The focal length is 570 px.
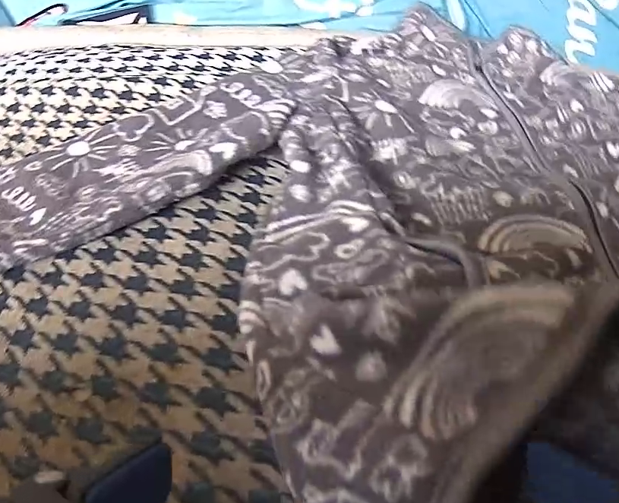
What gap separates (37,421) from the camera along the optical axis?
0.203 metres

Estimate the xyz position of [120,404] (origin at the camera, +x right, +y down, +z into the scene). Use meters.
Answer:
(-0.077, 0.060, 0.213)

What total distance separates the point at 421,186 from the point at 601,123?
0.202 meters

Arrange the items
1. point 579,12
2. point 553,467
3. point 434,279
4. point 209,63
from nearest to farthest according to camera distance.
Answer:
point 553,467 → point 434,279 → point 209,63 → point 579,12

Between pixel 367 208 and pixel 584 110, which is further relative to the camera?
pixel 584 110

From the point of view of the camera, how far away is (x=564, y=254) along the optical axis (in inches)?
11.35

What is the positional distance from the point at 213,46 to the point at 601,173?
37.1cm

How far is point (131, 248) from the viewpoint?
292mm

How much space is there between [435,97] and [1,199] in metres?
0.328

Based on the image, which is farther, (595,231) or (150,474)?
(595,231)

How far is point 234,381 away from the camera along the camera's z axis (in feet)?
0.742

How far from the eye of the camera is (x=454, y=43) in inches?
18.97

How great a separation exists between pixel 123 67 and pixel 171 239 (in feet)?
0.876

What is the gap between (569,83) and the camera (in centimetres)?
48.6

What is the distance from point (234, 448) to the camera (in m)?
0.201

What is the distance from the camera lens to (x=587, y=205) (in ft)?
1.043

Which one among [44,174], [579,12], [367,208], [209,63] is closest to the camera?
[367,208]

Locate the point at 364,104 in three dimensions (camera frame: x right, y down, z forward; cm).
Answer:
(3.8, -10.6, 39.8)

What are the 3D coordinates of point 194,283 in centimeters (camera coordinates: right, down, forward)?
(-5.6, 1.5, 27.2)

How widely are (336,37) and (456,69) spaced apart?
4.44 inches

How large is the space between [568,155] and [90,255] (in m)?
0.330

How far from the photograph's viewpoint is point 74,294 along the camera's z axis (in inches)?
10.24

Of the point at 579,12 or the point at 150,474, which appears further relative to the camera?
the point at 579,12
